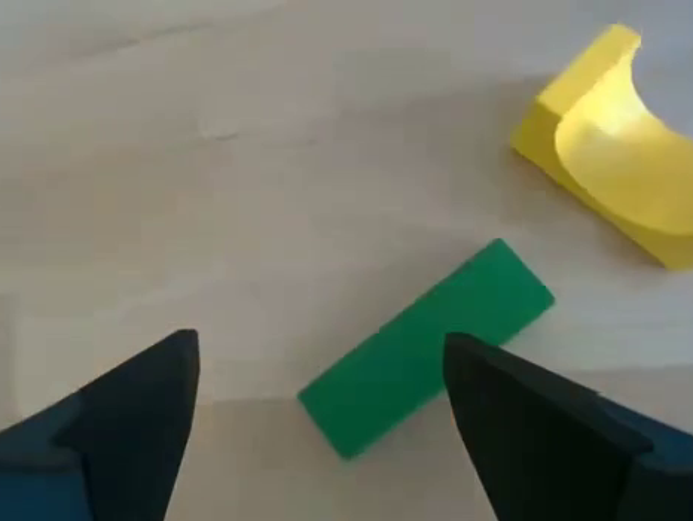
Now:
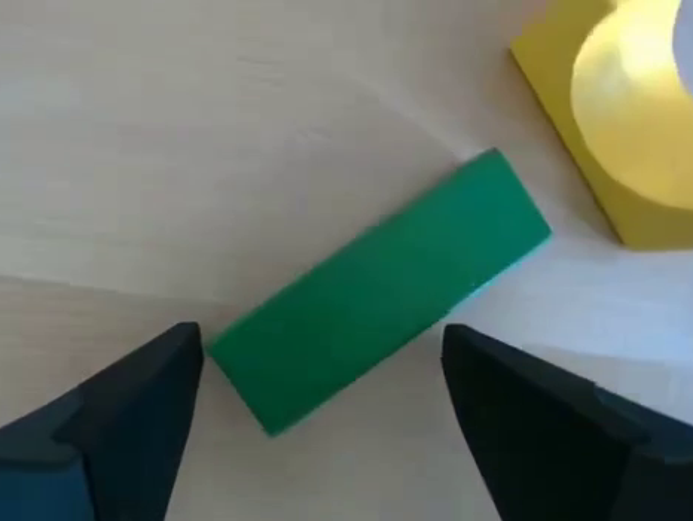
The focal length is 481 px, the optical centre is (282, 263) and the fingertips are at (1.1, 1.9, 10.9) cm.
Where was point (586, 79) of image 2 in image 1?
[574, 150]
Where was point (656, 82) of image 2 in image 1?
[637, 134]
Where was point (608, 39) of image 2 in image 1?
[580, 118]
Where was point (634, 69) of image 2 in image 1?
[615, 129]
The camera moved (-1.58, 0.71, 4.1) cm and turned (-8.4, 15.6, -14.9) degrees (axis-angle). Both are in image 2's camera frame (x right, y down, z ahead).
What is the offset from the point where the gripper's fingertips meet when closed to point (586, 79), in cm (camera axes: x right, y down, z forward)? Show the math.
In image 1: (574, 150)
Lens distortion: small
Without the rotation = (574, 150) rotated by (8.4, -15.6, 14.9) degrees = (449, 149)
Parallax in x = 449 - 586 = -137 px
Pixels from centre = 449 - 282 = 167 px
Depth = (focal length * move right - pixels from centre * move ahead) / parallax = (481 * (-1.58) - 167 * 4.1) / (-137) = (-759.98 - 684.7) / (-137) = -1444.68 / (-137) = 10.5 cm
Right of the camera = (x - centre x) * depth / focal length = (586 - 282) * 10.5 / 481 = 6.6 cm
Down from the camera = (y - centre y) * depth / focal length = (79 - 263) * 10.5 / 481 = -4.0 cm
From the fingertips = (right, down, depth) - fingertips = (6.6, -4.0, 10.5) - (1.1, 1.9, 10.9) = (5.5, -5.9, -0.4) cm
Between the fingers? no
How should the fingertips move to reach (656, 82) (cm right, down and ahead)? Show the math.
In image 1: (637, 134)
Lens distortion: small
Without the rotation = (637, 134) rotated by (8.4, -15.6, 14.9) degrees = (500, 152)
Parallax in x = 500 - 656 = -156 px
Pixels from centre = 500 - 282 = 218 px
Depth = (focal length * move right - pixels from centre * move ahead) / parallax = (481 * (-1.58) - 218 * 4.1) / (-156) = (-759.98 - 893.8) / (-156) = -1653.78 / (-156) = 10.6 cm
Right of the camera ~ 8.4 cm
Down from the camera ~ -4.0 cm
From the fingertips = (right, down, depth) - fingertips = (8.4, -4.0, 10.6) - (1.1, 1.9, 10.9) = (7.3, -5.9, -0.3) cm
Between the fingers? no
